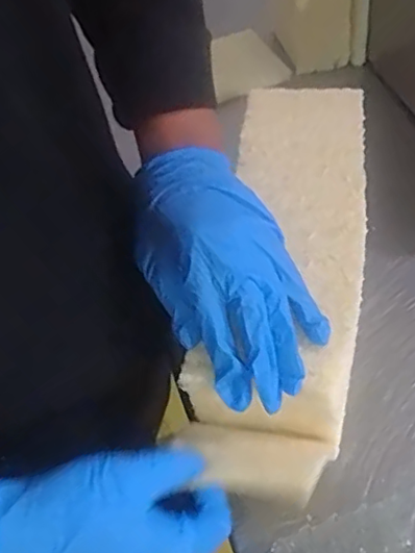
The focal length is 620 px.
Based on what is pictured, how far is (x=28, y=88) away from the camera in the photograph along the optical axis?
1.323ft

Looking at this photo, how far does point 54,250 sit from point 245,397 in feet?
0.490

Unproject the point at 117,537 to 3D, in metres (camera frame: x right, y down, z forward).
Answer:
(-0.048, 0.137, 0.317)

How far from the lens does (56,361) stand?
1.296ft

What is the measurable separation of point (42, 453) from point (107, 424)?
1.64 inches

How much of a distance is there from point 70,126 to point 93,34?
55 millimetres

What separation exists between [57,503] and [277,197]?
0.900 feet

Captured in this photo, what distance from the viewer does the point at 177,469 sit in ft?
1.169

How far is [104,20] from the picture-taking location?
407 millimetres

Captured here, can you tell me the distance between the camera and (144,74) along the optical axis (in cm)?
42.0

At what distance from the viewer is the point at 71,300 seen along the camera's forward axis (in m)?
0.403

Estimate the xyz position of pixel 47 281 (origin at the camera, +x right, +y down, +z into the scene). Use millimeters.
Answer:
(-98, 5, 403)

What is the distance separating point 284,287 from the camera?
1.270ft

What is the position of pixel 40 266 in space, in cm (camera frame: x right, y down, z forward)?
(-10.2, -0.4, 40.3)

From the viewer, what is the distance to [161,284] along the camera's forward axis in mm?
396

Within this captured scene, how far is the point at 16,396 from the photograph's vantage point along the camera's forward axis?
0.385 metres

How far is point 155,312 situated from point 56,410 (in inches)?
3.37

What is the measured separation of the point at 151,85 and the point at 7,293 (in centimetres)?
15.8
